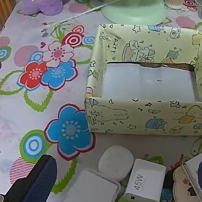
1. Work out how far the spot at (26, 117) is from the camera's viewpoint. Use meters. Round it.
0.35
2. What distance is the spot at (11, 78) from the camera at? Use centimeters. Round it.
40
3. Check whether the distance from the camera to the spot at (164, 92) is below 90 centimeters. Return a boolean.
true
